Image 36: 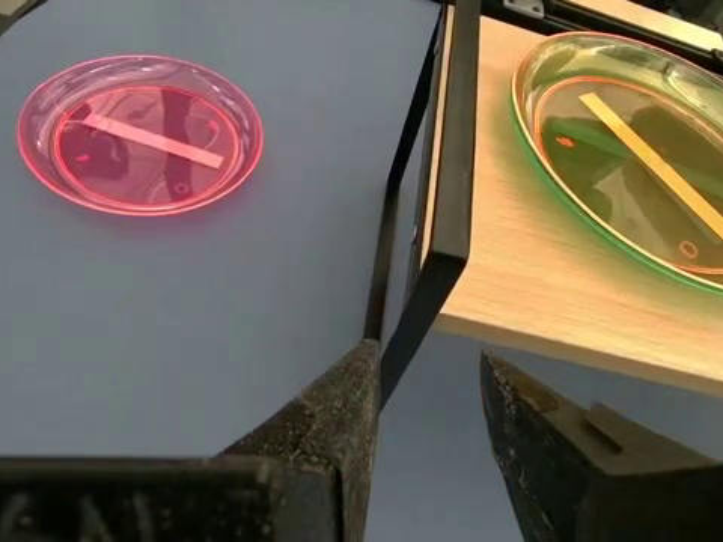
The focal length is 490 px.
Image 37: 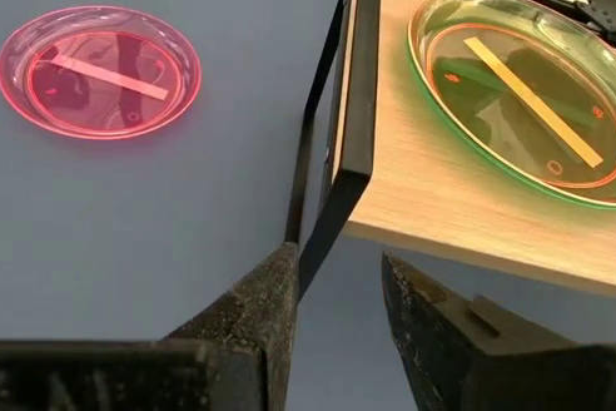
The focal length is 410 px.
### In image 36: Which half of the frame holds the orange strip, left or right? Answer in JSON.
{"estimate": "right"}

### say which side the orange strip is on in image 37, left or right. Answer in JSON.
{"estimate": "right"}

